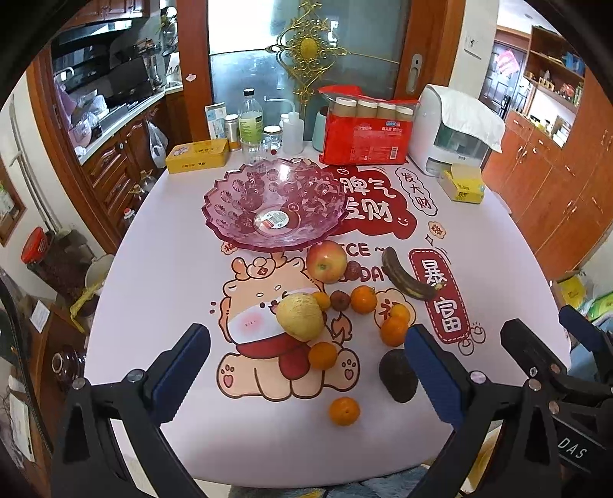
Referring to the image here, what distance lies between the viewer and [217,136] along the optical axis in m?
0.66

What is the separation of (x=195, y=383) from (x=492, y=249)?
2.390 feet

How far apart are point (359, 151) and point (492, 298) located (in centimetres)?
51.5

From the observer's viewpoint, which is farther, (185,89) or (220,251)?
(185,89)

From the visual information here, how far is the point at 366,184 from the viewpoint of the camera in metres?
0.59

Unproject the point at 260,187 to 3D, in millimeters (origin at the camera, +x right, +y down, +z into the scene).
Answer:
(-102, -166, 514)

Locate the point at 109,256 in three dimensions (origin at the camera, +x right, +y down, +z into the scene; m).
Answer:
(-1.196, -0.021, 1.075)

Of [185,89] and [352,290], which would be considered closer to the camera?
[352,290]

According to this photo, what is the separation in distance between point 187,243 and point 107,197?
3.857 feet

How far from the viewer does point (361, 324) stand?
1.185 feet

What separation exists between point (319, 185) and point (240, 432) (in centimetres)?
48.2

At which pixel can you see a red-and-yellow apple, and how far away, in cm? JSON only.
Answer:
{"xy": [326, 262], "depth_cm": 36.8}

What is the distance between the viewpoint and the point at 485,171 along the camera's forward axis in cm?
173.8

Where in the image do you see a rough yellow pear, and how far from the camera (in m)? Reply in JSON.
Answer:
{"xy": [300, 316], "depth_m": 0.291}

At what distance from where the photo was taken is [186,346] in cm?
8.5

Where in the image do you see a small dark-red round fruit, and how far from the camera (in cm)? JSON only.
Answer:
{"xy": [353, 269], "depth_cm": 39.4}

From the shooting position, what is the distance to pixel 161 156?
144.4cm

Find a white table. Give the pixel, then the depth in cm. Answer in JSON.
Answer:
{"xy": [161, 276], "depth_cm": 38.8}

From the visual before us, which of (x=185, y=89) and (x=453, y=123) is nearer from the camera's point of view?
(x=453, y=123)

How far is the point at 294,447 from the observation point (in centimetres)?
24.3

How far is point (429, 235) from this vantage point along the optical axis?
494 mm
